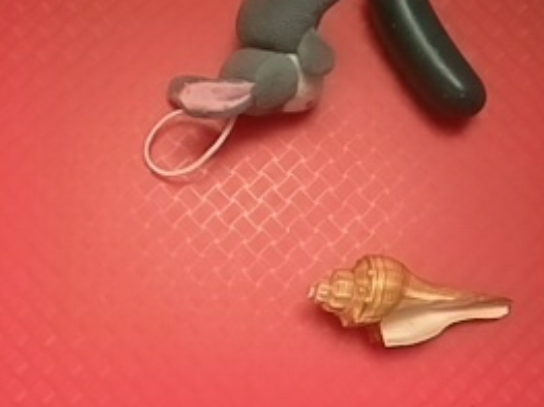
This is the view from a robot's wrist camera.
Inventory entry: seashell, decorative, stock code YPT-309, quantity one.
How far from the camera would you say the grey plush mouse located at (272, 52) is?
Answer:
approximately 29.4 centimeters
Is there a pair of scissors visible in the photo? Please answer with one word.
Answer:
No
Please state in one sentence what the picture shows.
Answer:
The picture shows a grey toy animal with pink-lined ears and a pale loop, a dark green elongated object, and a golden-brown spiral seashell resting on a red textured surface.
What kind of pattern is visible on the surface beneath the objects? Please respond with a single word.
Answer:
Woven
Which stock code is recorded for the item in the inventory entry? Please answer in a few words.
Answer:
Stock code YPT-309
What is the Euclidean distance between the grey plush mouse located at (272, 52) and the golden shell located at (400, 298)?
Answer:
approximately 11.4 centimeters
